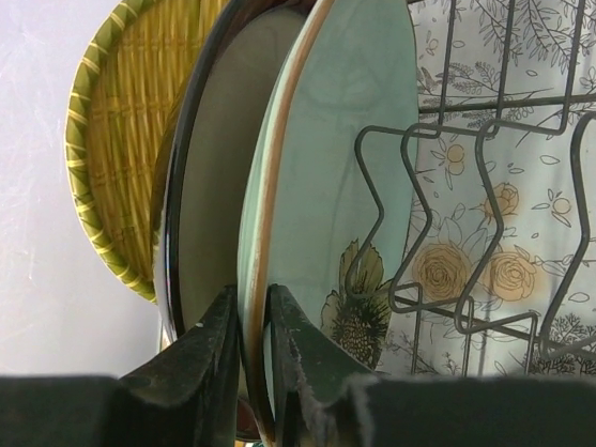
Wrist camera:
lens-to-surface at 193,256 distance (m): 0.137
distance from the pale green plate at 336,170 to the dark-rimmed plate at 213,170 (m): 0.065
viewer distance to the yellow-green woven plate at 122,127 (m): 0.203
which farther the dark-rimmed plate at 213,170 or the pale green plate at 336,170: pale green plate
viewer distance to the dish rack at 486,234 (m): 0.262
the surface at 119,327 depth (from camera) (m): 0.667
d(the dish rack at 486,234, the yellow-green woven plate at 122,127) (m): 0.197
